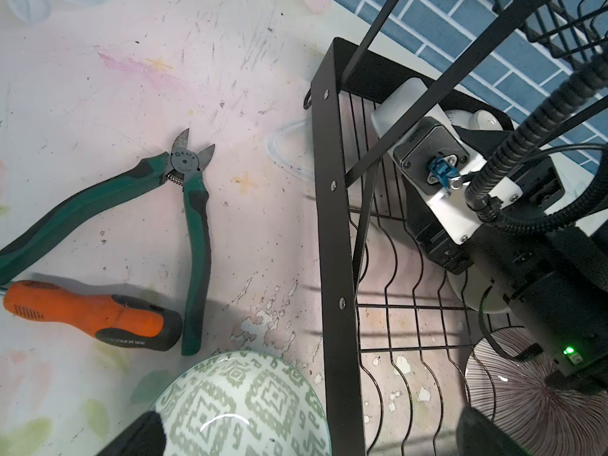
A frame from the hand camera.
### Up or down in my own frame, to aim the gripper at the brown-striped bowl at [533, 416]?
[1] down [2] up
1

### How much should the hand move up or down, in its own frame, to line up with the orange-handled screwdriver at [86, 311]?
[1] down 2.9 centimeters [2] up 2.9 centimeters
1

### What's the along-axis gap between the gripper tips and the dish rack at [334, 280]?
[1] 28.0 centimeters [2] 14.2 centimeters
2

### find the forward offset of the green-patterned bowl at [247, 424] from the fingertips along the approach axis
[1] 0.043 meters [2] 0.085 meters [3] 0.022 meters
2

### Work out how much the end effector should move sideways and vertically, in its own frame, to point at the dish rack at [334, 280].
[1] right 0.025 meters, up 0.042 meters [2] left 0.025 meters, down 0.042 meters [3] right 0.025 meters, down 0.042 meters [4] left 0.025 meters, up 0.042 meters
3

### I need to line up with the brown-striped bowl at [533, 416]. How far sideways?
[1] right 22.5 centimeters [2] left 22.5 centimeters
1

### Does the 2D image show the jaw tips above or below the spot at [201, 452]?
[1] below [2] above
2

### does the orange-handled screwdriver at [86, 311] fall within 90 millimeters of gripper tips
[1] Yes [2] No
2

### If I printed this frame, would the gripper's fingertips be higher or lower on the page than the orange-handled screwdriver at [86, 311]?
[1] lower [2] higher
1

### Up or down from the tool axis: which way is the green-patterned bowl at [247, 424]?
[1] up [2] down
2

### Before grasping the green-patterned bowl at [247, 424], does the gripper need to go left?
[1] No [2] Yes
2

